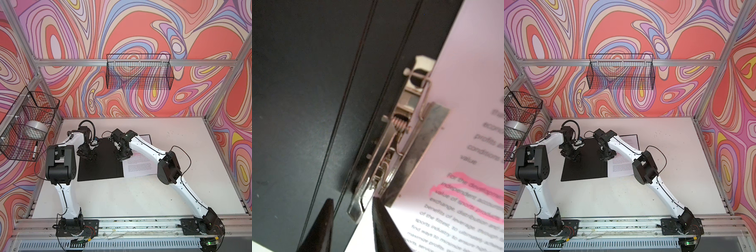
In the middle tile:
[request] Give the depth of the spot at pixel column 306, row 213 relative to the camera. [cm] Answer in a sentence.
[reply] In camera coordinates, the spot at pixel column 306, row 213 has a depth of 11.3cm.
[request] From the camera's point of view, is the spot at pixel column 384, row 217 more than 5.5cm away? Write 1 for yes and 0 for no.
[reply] 1
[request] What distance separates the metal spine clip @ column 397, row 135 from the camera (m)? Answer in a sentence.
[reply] The metal spine clip @ column 397, row 135 has a depth from the camera of 0.088m.
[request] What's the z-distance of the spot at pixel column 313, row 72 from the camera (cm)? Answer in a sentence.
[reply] In this image, the depth of the spot at pixel column 313, row 72 is roughly 7.7cm.
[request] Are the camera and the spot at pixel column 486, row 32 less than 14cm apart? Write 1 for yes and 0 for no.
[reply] 1
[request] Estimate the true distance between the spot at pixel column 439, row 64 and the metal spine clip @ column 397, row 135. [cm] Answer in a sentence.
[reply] The spot at pixel column 439, row 64 and the metal spine clip @ column 397, row 135 are 4.0cm apart.
